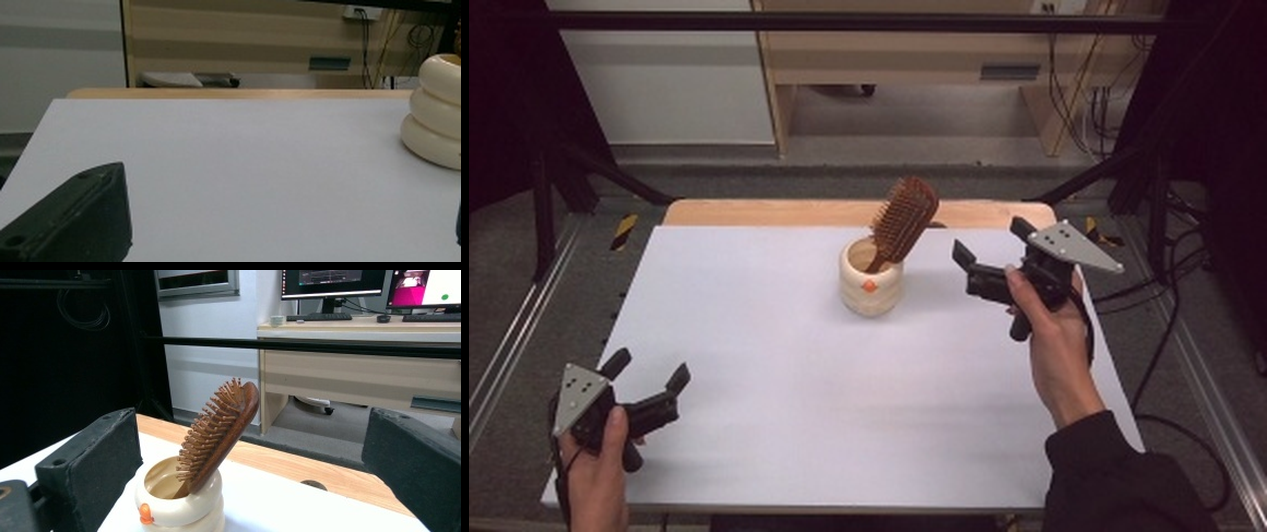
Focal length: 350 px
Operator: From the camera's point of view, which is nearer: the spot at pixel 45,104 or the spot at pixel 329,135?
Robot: spot at pixel 329,135
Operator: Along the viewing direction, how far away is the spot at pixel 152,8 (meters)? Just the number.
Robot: 1.368
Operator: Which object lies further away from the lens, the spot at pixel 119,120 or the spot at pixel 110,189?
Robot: spot at pixel 119,120
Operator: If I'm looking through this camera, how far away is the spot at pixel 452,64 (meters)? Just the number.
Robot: 0.315
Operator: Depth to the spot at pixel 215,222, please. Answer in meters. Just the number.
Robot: 0.244
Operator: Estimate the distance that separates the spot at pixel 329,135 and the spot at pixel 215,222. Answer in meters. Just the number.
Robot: 0.199
